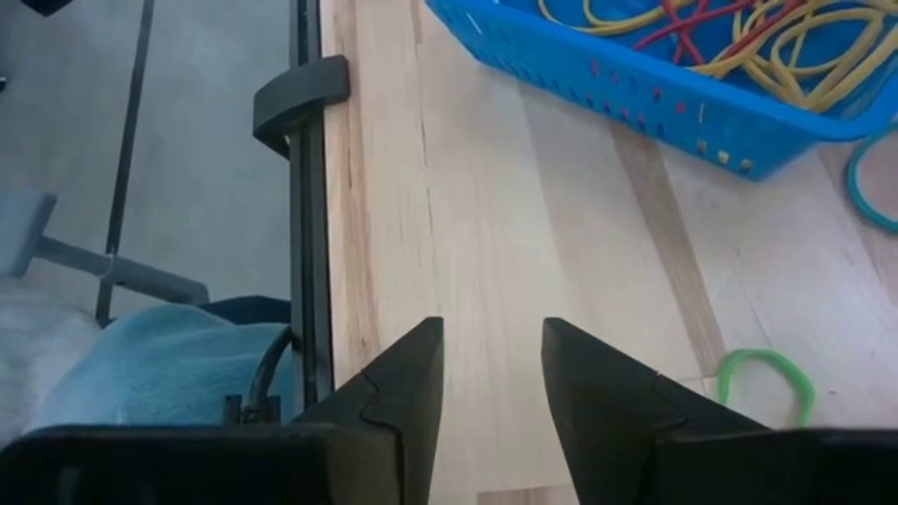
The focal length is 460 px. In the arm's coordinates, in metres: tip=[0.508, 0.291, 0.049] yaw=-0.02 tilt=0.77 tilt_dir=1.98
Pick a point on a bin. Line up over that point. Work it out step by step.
Bin: at (660, 84)
Spot straight below the gripper: (541, 356)
Gap right in the picture ≈ 0.046 m
Gap up in the picture ≈ 0.065 m
Picture right, in the arm's axes = (cos(yaw), sin(yaw)) = (cos(-0.02), sin(-0.02)) = (1.000, -0.020)
Picture up, in the arm's axes = (-sin(yaw), cos(yaw)) = (0.020, 1.000)
Move = gap right × picture right + gap up × picture up = 0.046 × (1.000, -0.020) + 0.065 × (0.020, 1.000) = (0.047, 0.064) m
Target = tip + move = (0.508, 0.291) + (0.047, 0.064) = (0.555, 0.355) m
Length of the move = √(0.047² + 0.064²) = 0.079 m
Lined up before the move (within 0.02 m)? 0.079 ≥ 0.02, so no
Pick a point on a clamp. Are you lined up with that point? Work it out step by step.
Clamp: at (302, 90)
Spot straight below the gripper: (541, 356)
Gap right in the picture ≈ -0.111 m
Gap up in the picture ≈ 0.136 m
Picture right, in the arm's axes = (cos(yaw), sin(yaw)) = (cos(-0.02), sin(-0.02)) = (1.000, -0.020)
Picture up, in the arm's axes = (-sin(yaw), cos(yaw)) = (0.020, 1.000)
Move = gap right × picture right + gap up × picture up = -0.111 × (1.000, -0.020) + 0.136 × (0.020, 1.000) = (-0.108, 0.138) m
Target = tip + move = (0.508, 0.291) + (-0.108, 0.138) = (0.400, 0.429) m
Length of the move = √((-0.108)² + 0.138²) = 0.175 m
Lined up (within 0.02 m)? 0.175 ≥ 0.02, so no
